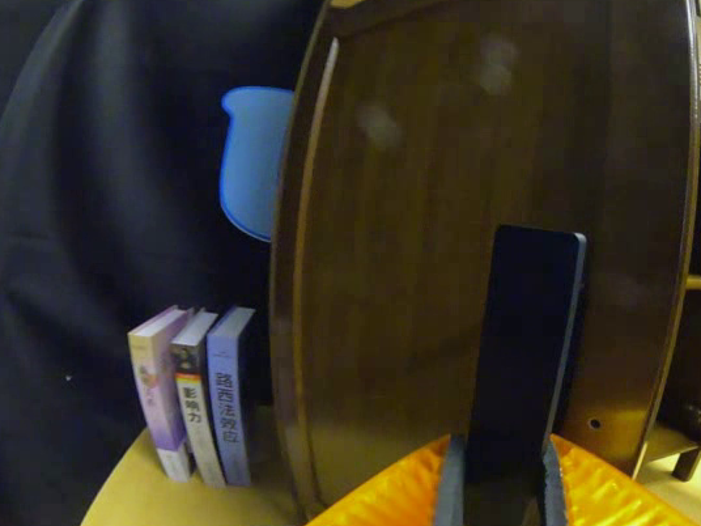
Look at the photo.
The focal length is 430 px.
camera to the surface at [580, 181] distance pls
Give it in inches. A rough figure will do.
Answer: 5 inches.
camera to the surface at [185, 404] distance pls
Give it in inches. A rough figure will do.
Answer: 19 inches.
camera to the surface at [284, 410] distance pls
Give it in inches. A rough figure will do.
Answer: 14 inches.
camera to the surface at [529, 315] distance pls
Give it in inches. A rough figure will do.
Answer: 4 inches.
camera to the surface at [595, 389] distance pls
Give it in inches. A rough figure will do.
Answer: 5 inches.
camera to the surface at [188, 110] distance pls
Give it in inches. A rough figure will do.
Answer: 28 inches.
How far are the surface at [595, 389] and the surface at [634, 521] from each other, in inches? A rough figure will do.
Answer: 3 inches.
